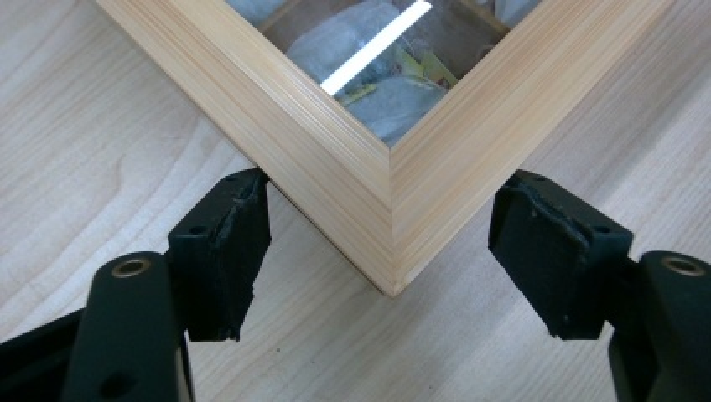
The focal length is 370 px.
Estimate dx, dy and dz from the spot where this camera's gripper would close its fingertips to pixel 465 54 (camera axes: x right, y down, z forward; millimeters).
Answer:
(28, -52, 13)

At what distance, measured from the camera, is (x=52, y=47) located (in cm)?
19.2

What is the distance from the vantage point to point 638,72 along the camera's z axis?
185mm

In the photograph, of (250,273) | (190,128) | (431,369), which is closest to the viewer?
(250,273)

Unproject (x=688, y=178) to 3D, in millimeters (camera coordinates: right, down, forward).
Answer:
(160, -11, 173)

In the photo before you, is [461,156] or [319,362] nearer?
[461,156]

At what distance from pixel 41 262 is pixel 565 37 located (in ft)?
0.742

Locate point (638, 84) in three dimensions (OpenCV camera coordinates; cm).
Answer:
(14.4, -6.0, 18.4)

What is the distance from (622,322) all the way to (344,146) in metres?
0.071

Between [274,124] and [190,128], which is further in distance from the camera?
[190,128]

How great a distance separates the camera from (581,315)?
0.077 meters

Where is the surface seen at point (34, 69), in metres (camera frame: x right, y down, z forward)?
(-0.168, -0.069, 0.189)

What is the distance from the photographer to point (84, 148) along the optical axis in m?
0.179

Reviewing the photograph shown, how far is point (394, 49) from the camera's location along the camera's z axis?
13.5 centimetres

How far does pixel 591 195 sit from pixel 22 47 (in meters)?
0.300

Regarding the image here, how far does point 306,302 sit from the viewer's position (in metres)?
0.162

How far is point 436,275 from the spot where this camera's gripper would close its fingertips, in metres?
0.067

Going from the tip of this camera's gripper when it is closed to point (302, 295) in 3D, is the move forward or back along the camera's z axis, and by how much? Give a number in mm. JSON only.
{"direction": "forward", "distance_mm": 51}

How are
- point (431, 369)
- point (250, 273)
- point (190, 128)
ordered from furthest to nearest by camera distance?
point (190, 128) > point (431, 369) > point (250, 273)

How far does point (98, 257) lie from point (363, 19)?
6.17 inches

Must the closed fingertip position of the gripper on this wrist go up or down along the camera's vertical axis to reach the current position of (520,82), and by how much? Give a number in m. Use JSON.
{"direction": "up", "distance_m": 0.034}

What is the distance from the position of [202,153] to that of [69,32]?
0.105 m

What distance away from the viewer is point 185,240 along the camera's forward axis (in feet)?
0.234

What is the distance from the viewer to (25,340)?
0.198ft

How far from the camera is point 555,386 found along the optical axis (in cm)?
15.4

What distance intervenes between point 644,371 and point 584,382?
0.115 meters

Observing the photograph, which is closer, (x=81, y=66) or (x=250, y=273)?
(x=250, y=273)
